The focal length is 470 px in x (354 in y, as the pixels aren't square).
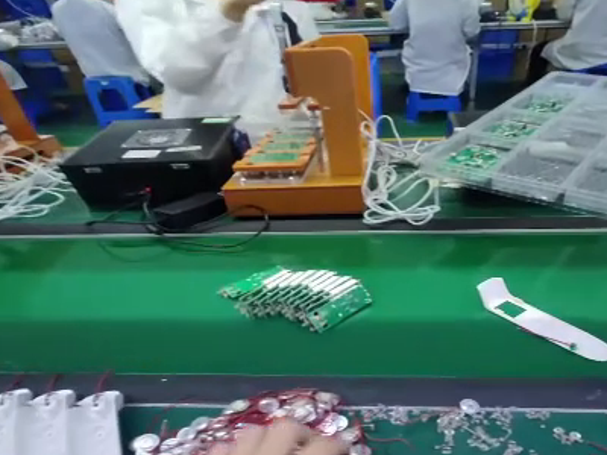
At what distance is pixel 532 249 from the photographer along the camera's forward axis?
0.730 metres

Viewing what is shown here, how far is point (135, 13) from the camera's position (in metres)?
1.012

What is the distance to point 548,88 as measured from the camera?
81.1 cm

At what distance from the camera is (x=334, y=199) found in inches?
26.79

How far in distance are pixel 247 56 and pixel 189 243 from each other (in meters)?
0.686

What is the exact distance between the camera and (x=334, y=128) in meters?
0.659

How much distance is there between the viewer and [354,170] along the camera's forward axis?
668 millimetres

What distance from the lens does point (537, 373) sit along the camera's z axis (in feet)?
1.232

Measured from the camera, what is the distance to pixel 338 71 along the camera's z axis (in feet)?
2.036

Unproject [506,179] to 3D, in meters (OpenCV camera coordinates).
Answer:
(0.246, -0.077, 0.546)

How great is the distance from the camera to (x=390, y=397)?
1.223 feet

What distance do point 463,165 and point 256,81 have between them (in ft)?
2.518

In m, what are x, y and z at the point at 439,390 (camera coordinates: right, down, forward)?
(0.117, 0.186, 0.373)

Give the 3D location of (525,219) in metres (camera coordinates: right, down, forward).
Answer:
(0.331, -0.017, 0.658)

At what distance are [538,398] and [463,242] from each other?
1.551 feet
